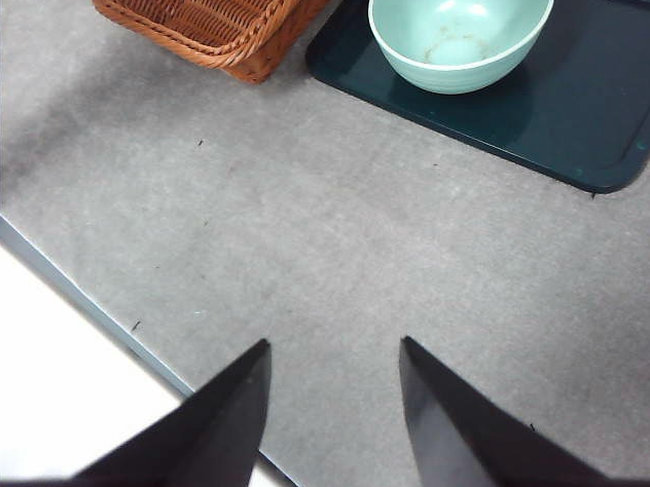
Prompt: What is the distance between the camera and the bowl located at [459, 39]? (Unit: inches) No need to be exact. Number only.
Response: 14

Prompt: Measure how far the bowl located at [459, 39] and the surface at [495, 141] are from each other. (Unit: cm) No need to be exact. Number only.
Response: 10

